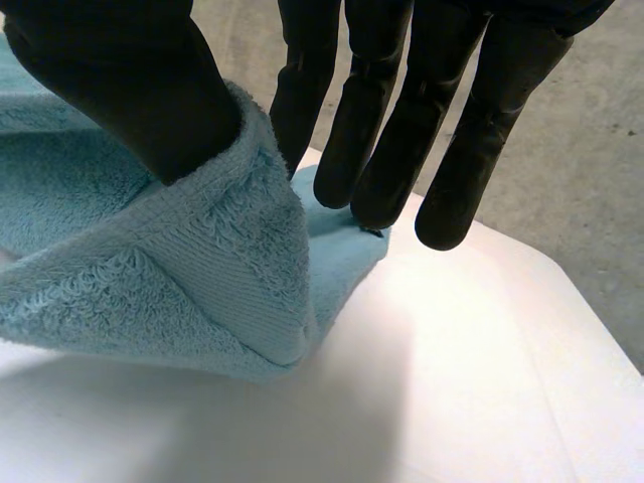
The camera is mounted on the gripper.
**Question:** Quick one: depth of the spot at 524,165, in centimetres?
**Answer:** 61.4

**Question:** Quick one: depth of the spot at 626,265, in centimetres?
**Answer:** 62.1

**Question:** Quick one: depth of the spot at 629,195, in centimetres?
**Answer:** 59.0

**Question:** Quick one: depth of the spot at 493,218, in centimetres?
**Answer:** 65.2

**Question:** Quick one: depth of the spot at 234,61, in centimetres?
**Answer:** 68.3

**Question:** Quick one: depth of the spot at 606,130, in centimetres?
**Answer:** 57.1

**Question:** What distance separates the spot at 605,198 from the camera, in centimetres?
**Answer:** 59.9

